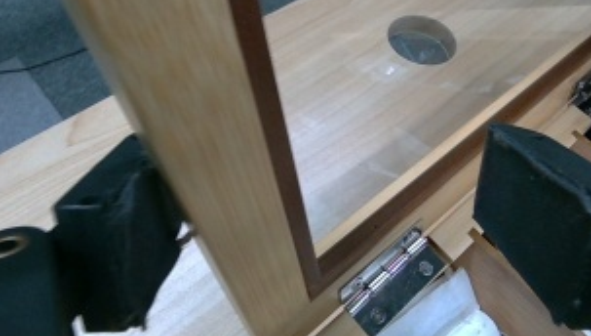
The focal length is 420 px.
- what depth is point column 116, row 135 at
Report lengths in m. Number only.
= 0.246
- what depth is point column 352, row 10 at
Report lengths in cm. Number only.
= 31.3
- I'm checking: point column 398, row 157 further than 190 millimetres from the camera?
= yes
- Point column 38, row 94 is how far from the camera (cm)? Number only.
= 106.9
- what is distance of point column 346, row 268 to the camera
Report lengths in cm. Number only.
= 12.4
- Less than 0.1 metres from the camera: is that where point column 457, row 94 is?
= no
